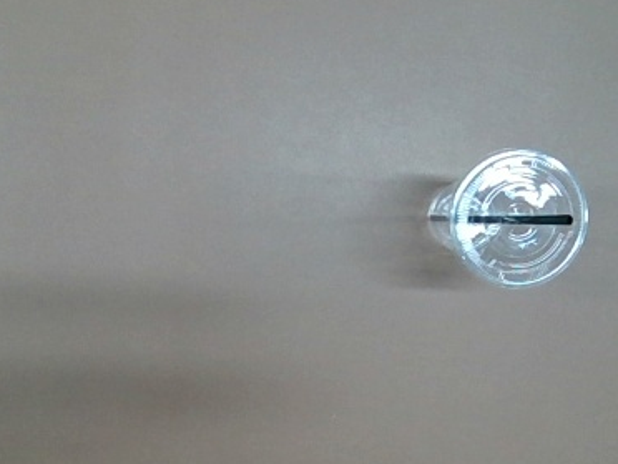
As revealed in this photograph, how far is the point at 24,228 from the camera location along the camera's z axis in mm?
578

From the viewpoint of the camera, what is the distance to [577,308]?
1.997ft

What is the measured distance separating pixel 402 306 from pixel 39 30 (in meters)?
0.41

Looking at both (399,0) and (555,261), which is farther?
(399,0)

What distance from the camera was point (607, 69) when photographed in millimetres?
602

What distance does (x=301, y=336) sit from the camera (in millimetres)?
595

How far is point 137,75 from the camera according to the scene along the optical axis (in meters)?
0.58

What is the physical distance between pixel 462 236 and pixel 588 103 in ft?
0.76

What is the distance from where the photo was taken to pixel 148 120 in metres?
0.58

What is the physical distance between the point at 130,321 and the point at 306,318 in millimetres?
164

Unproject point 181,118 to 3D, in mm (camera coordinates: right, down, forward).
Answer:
(-115, -101, 583)

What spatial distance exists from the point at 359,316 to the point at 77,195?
282 mm

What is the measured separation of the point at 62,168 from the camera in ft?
1.90

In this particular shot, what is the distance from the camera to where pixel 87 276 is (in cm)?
58.2

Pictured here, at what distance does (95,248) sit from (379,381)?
0.29 m

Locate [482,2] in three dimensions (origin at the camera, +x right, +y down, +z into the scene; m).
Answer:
(0.153, -0.203, 0.594)

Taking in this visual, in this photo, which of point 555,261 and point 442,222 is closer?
point 555,261

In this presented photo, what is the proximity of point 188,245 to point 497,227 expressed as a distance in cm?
27.2

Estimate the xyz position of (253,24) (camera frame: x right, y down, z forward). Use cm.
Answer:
(-5.0, -18.3, 58.4)

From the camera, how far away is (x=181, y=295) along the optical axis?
1.928 feet

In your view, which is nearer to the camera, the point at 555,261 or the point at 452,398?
the point at 555,261
